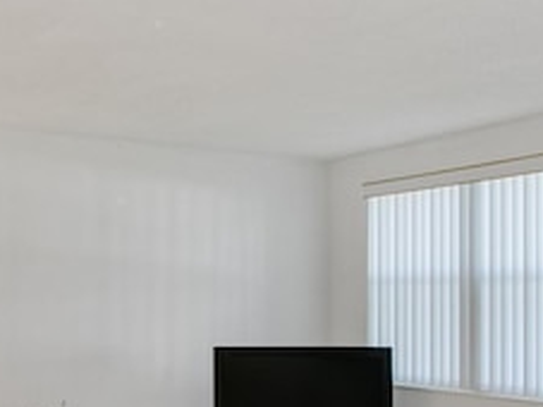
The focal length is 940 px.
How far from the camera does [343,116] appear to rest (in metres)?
4.74

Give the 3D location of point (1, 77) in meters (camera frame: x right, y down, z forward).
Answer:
(-1.12, -0.51, 3.92)

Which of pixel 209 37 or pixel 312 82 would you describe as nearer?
pixel 209 37

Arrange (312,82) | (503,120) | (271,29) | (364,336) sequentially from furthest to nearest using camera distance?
1. (364,336)
2. (503,120)
3. (312,82)
4. (271,29)

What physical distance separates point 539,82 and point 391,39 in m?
0.96

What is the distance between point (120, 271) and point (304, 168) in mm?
1471

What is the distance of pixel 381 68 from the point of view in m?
3.81

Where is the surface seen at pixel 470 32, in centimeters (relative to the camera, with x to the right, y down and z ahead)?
(68, -58, 334)

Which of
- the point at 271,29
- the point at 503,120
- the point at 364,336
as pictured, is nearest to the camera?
the point at 271,29

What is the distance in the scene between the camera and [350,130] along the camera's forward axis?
16.8 ft

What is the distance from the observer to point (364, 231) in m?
5.86

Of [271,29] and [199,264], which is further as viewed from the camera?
[199,264]

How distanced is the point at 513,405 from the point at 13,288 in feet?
8.82

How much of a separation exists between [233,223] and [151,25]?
2663 millimetres

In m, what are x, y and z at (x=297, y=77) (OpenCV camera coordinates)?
(0.10, -0.51, 3.96)

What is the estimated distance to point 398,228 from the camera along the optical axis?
5605 mm

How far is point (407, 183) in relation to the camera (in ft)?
18.0

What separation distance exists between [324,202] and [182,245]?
110 centimetres

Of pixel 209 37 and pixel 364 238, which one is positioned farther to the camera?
pixel 364 238

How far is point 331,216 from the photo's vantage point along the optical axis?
6.16 meters

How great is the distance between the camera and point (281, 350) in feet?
17.1

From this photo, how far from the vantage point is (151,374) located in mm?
5351

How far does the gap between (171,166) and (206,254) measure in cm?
57
